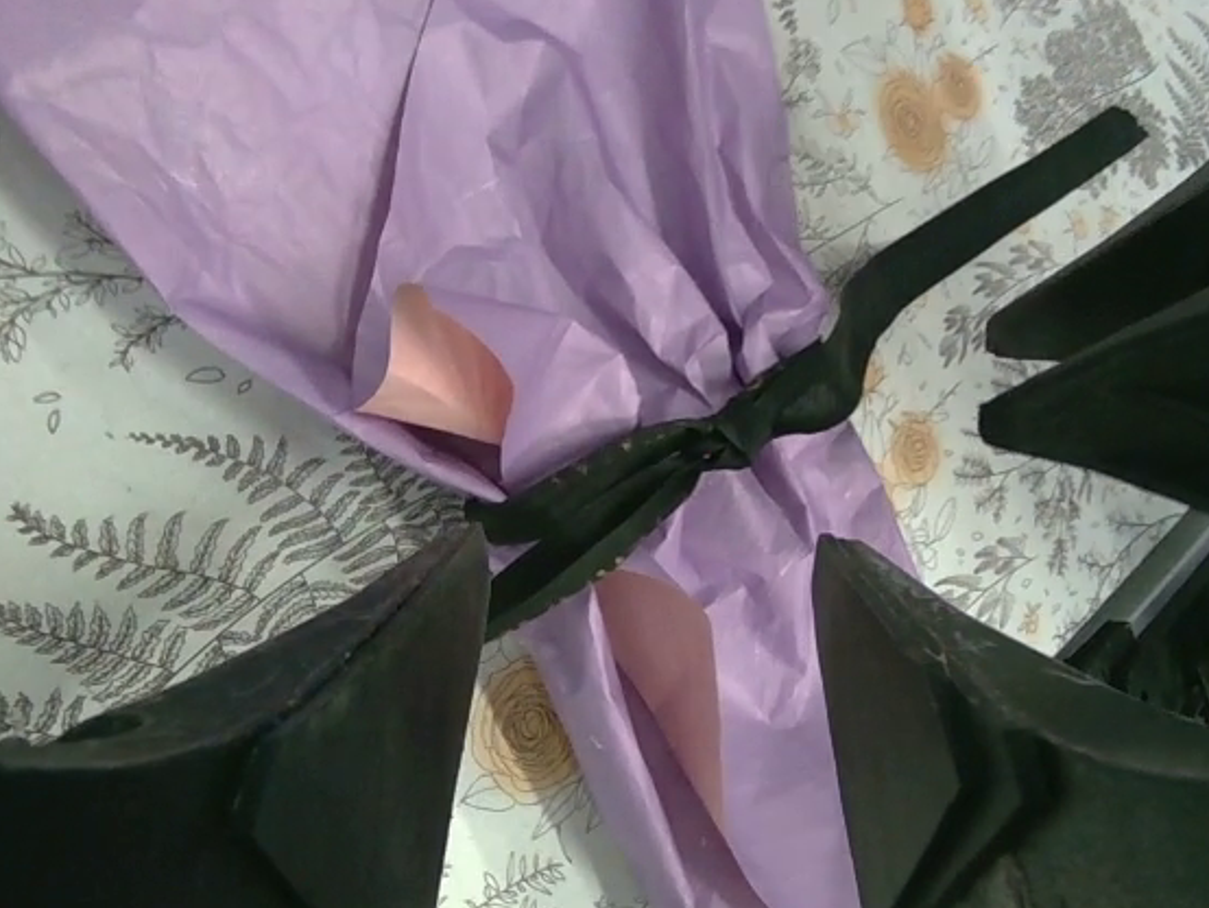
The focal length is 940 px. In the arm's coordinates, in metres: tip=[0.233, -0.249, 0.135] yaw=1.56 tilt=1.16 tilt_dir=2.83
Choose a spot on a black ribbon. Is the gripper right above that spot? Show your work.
Black ribbon: pixel (585, 514)
Going straight down, the gripper lands at: (392, 588)
Gap right in the picture: about 0.024 m
Gap up in the picture: about 0.015 m
Picture right, in the arm's axes = (cos(yaw), sin(yaw)) = (cos(1.56), sin(1.56)) = (0.011, 1.000)
Picture up, in the arm's axes = (-sin(yaw), cos(yaw)) = (-1.000, 0.011)
Move = gap right * picture right + gap up * picture up = 0.024 * (0.011, 1.000) + 0.015 * (-1.000, 0.011) = (-0.015, 0.024) m
New position = tip + move = (0.233, -0.249) + (-0.015, 0.024) = (0.218, -0.225) m
Length of the move = sqrt((-0.015)^2 + 0.024^2) = 0.028 m
Lined up (within 0.02 m)? 0.028 >= 0.02, so no
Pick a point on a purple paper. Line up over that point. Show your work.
Purple paper: pixel (372, 103)
Going straight down, the gripper lands at: (392, 588)
Gap right in the picture: about -0.024 m
Gap up in the picture: about 0.115 m
Picture right, in the arm's axes = (cos(yaw), sin(yaw)) = (cos(1.56), sin(1.56)) = (0.011, 1.000)
Picture up, in the arm's axes = (-sin(yaw), cos(yaw)) = (-1.000, 0.011)
Move = gap right * picture right + gap up * picture up = -0.024 * (0.011, 1.000) + 0.115 * (-1.000, 0.011) = (-0.115, -0.023) m
New position = tip + move = (0.233, -0.249) + (-0.115, -0.023) = (0.118, -0.272) m
Length of the move = sqrt((-0.115)^2 + (-0.023)^2) = 0.117 m
Lined up already (within 0.02 m)? 0.117 >= 0.02, so no
